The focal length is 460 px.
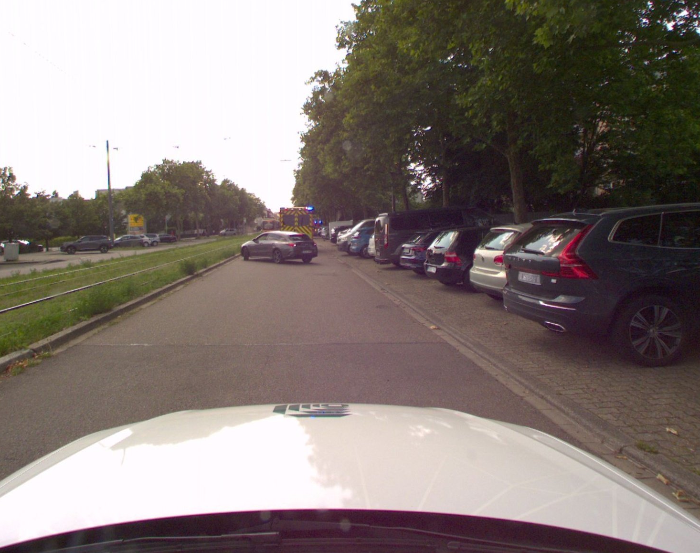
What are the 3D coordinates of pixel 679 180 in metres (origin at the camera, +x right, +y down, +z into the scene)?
(18.67, -5.57, 28.17)

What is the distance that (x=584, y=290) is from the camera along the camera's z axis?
515 centimetres

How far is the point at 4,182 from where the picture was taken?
1542 inches

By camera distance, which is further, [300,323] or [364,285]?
[364,285]

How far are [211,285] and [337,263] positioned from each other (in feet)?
28.3

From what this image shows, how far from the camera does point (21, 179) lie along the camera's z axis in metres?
39.5

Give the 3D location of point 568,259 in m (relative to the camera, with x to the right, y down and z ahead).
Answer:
(2.33, -0.20, 5.30)

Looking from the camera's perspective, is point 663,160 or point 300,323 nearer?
point 300,323

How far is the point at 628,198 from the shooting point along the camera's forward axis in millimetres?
25363

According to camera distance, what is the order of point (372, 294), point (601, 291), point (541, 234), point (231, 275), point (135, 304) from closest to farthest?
point (601, 291)
point (541, 234)
point (135, 304)
point (372, 294)
point (231, 275)

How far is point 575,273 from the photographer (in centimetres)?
517

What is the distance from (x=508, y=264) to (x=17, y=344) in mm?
6226

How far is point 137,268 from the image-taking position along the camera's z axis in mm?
17753

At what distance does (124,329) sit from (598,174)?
26.3 metres

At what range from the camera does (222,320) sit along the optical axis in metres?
7.79

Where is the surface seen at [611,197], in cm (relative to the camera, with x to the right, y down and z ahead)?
(1360, -419, 2564)

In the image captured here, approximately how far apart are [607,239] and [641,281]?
514 mm

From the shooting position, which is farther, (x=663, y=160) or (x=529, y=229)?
(x=663, y=160)

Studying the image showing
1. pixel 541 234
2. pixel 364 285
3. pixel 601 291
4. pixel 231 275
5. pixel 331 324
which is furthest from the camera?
pixel 231 275

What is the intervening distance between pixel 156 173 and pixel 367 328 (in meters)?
70.5

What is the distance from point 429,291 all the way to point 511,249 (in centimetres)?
483

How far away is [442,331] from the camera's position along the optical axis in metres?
7.17

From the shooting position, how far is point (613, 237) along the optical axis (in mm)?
5243
